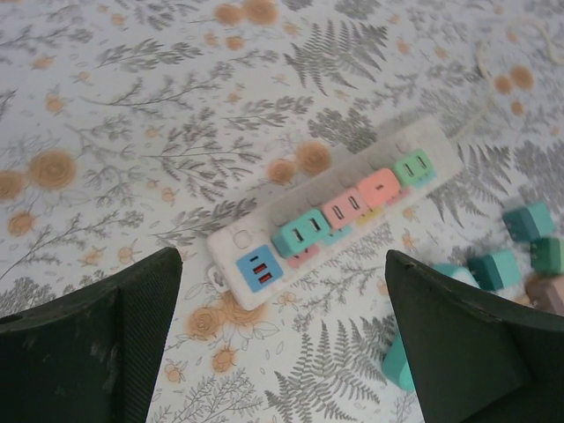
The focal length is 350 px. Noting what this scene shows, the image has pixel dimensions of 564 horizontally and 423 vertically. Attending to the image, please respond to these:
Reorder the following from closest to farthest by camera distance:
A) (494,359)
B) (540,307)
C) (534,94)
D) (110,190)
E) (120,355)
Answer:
1. (494,359)
2. (120,355)
3. (110,190)
4. (540,307)
5. (534,94)

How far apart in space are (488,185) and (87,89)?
48.3 cm

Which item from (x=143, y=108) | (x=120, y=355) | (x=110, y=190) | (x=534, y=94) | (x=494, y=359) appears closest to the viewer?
(x=494, y=359)

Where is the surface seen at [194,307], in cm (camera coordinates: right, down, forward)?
(-8.0, 9.1, 32.8)

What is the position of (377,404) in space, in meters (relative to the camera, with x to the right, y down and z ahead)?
(0.101, 0.197, 0.349)

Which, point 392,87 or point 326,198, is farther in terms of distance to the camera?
point 392,87

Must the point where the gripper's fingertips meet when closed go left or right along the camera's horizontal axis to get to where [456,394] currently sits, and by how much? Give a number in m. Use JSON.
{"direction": "right", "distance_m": 0.043}

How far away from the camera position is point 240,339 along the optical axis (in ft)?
1.088

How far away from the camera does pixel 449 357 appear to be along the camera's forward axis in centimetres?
9.0

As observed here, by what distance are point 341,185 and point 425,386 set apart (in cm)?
26.5

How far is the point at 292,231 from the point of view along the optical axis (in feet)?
0.941

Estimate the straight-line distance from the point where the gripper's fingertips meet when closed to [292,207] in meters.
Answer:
0.192

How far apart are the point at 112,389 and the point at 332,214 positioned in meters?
0.231

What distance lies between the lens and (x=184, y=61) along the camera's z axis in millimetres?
379

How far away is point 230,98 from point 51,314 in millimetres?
340

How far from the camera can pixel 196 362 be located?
1.045 ft

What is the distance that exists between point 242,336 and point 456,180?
0.320m

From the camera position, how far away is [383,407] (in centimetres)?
35.0

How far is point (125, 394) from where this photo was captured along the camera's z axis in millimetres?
98

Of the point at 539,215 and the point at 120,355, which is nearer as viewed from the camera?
the point at 120,355

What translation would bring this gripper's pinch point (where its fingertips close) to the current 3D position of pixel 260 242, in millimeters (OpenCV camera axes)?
(-18, 10, 177)

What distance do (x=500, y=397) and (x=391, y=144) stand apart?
0.344 m

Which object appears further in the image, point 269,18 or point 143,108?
point 269,18

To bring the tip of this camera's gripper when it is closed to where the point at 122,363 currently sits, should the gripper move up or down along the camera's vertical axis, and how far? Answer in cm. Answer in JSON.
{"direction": "down", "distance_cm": 2.4}

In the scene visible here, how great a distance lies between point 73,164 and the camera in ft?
1.081

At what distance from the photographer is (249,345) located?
13.09 inches

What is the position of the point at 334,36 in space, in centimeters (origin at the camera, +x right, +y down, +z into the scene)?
(7.1, -22.2, 43.4)
